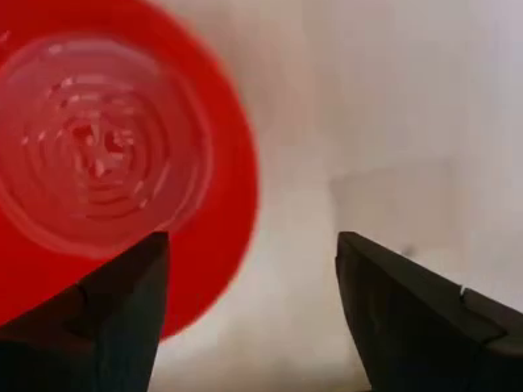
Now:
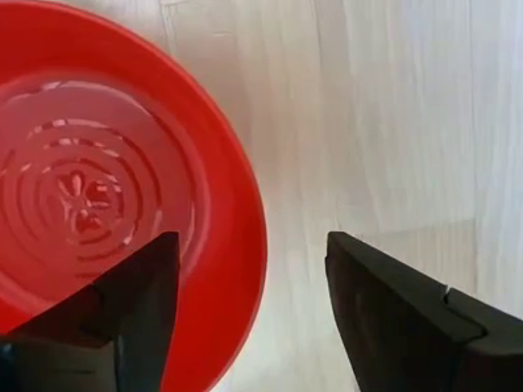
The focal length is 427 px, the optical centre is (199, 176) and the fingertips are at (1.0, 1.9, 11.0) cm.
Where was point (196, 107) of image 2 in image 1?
[204, 70]
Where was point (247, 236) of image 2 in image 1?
[244, 186]
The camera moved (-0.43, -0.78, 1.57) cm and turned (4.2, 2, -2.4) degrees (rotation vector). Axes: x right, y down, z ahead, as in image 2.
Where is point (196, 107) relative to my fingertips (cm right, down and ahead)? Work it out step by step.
Match in image 1: (204, 70)
Lens distortion: small
Corrected for the turn = (204, 70) rotated by (-4.2, -2, 2.4) degrees = (193, 103)
Shift in y = 103 - 107 = -4 px, too small to triangulate
Estimated depth ≈ 13.0 cm
Right of the camera = (x - centre x) * depth / focal length = (196 - 199) * 13.0 / 427 = -0.1 cm
Down from the camera = (y - centre y) * depth / focal length = (107 - 176) * 13.0 / 427 = -2.1 cm
From the fingertips = (right, down, depth) - fingertips = (-0.1, -2.1, 13.0) - (1.0, 1.9, 11.0) = (-1.1, -4.0, 2.0) cm
Between the fingers? no
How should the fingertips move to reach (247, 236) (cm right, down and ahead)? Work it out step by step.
Match in image 1: (244, 186)
Lens distortion: small
Corrected for the turn = (244, 186) rotated by (-4.2, -2, 2.4) degrees = (228, 219)
Shift in x = 228 - 247 = -19 px
Pixels from centre = 228 - 199 = 29 px
Depth = (focal length * move right - pixels from centre * move ahead) / shift = (427 * (-0.43) - 29 * 1.57) / (-19) = (-183.61 - 45.53) / (-19) = -229.14 / (-19) = 12.1 cm
Right of the camera = (x - centre x) * depth / focal length = (247 - 199) * 12.1 / 427 = 1.4 cm
Down from the camera = (y - centre y) * depth / focal length = (236 - 176) * 12.1 / 427 = 1.7 cm
From the fingertips = (right, down, depth) - fingertips = (1.4, 1.7, 12.1) - (1.0, 1.9, 11.0) = (0.4, -0.2, 1.1) cm
Between the fingers? maybe
